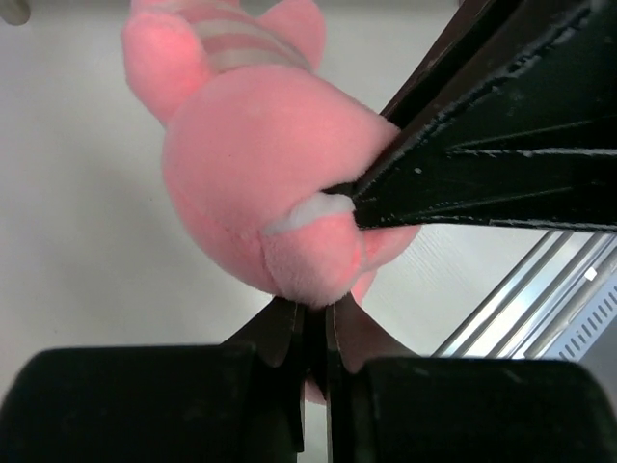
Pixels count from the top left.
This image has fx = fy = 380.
Find the distance between point (531, 100) and the camera. Measure in centimetres. Number only.
Answer: 8.3
So how far away from us is point (108, 181) in this picture (centimetres)? Number only.
Answer: 33.4
Estimate depth: point (362, 125). Measure in centimetres. Number only.
Answer: 10.8
Tell me the distance from the viewpoint to point (344, 40). Measure in centimetres. Number only.
Answer: 39.3
Find the depth of point (218, 103). Measure in centimetres. Number only.
Answer: 11.1
Tell me the distance from the viewpoint to point (223, 100). Measure in centimetres. Number only.
Answer: 11.1
How far apart are point (218, 103) and point (325, 198) in real space, point to point (centimetres)? Number only.
Answer: 4.3
How far off is point (325, 198) from whoever took this picture (centimetres)? Number only.
Answer: 10.4
